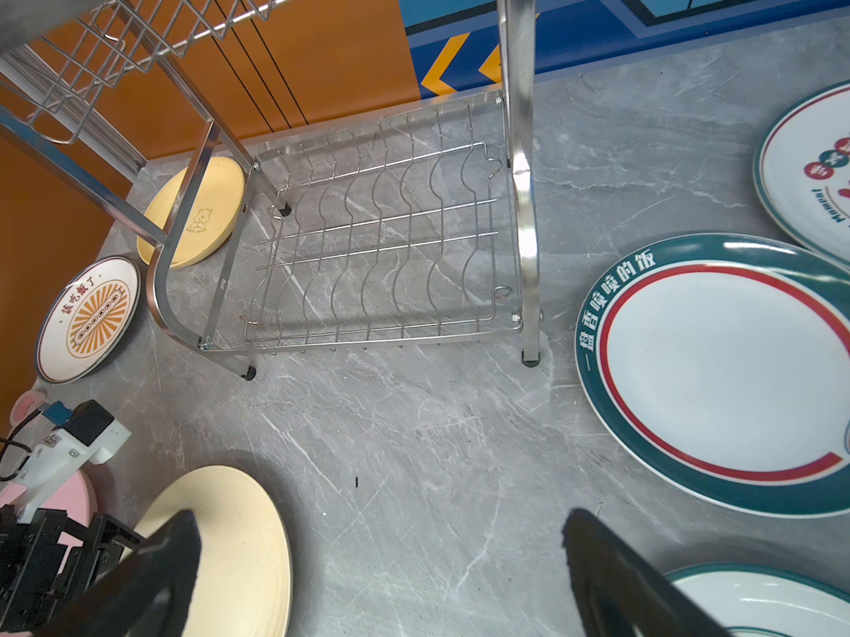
Is the steel dish rack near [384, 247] on the gripper's line, within 2 cm? no
Along the gripper's axis, how far is the steel dish rack ahead of the jaws? Round it. 37 cm
Is the gap between the fingertips and the green-rimmed plate near [749, 361] smaller than 40 cm? yes
